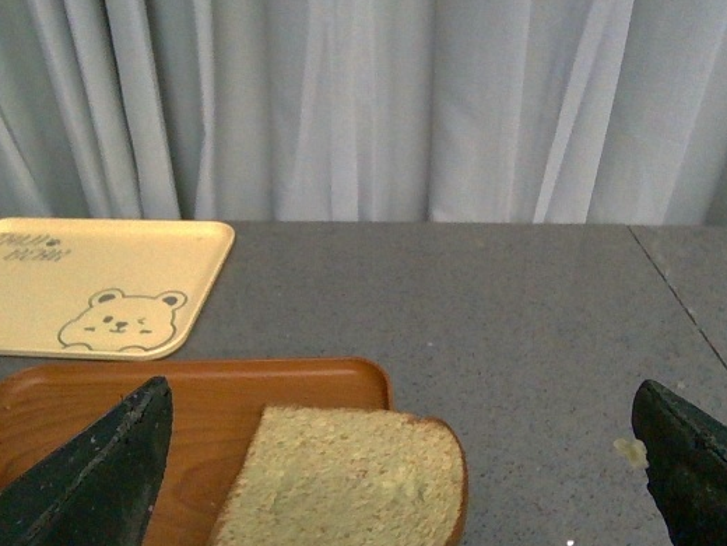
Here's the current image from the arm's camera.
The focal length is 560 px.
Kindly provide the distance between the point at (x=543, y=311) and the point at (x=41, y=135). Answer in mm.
591 millimetres
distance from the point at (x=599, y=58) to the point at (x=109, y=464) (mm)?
568 millimetres
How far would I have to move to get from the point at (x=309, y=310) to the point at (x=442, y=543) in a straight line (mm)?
270 millimetres
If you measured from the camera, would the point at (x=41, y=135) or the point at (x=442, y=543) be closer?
the point at (x=442, y=543)
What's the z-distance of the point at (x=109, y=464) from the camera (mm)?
77 millimetres
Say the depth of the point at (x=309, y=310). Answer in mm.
526 millimetres
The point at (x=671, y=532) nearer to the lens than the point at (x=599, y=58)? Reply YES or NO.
YES
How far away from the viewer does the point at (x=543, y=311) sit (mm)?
523 millimetres
